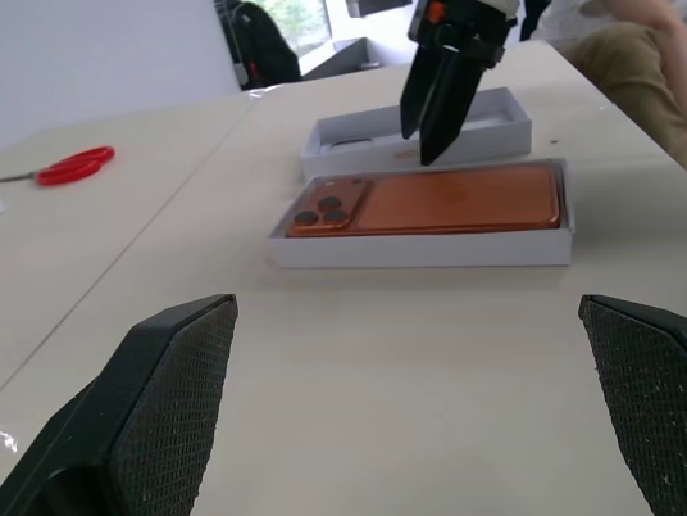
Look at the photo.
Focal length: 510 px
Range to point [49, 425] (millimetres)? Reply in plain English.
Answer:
Its depth is about 63 millimetres.
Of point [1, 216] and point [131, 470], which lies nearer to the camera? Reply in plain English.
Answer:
Pretty sure it's point [131, 470].
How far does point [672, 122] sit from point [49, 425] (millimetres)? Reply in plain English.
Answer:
Around 1076 millimetres.
